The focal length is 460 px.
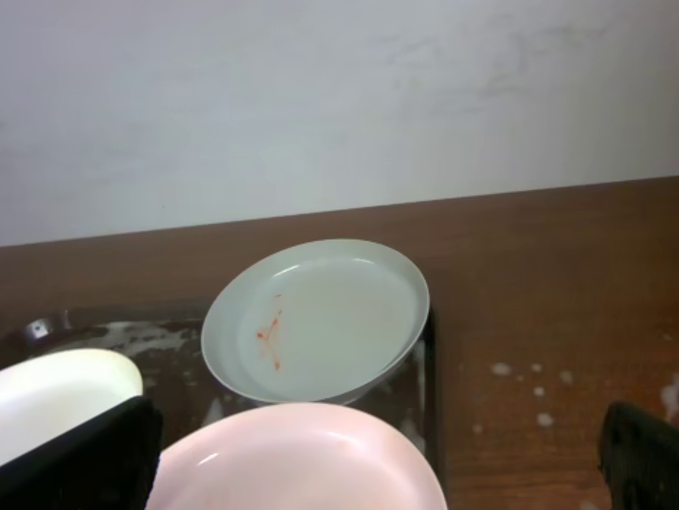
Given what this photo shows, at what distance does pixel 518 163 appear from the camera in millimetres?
582

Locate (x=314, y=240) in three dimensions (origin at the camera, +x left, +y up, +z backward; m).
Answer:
(0.029, 0.018, -0.572)

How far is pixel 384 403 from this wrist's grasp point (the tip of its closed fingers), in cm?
23.4

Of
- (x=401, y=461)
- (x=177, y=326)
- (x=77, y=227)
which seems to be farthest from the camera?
(x=77, y=227)

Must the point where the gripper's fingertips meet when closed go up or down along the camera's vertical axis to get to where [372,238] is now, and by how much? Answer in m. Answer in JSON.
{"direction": "up", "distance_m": 0.054}

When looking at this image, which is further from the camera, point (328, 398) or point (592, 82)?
point (592, 82)

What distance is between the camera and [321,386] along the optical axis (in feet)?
1.12

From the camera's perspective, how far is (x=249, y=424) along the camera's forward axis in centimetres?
29.8

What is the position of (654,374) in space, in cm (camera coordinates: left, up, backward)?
(-21.6, -8.2, -29.6)

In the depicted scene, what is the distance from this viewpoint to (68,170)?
66.0 cm

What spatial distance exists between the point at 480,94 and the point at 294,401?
1.389ft

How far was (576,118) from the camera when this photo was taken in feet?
1.79

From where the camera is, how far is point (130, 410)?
0.09 m

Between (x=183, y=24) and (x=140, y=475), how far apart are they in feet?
1.89

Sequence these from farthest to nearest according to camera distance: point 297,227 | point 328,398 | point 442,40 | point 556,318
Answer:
point 297,227 → point 442,40 → point 556,318 → point 328,398

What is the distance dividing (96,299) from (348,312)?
0.31 m

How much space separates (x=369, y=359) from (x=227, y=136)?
1.266 feet

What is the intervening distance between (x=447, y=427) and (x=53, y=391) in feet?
1.05

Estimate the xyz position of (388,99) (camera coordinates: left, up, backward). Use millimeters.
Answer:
(-62, 192, -564)

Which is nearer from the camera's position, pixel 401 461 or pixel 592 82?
pixel 401 461

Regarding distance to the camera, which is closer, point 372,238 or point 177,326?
point 177,326

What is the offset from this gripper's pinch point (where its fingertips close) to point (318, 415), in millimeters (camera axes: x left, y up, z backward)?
(20, -67, -196)

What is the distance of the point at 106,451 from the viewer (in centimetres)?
8.1

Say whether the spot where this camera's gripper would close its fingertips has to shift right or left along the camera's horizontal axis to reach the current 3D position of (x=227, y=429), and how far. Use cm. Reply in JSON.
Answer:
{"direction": "left", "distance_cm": 7.8}

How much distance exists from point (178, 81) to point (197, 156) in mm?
95

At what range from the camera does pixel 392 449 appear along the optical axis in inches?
10.24

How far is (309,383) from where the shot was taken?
1.132 feet
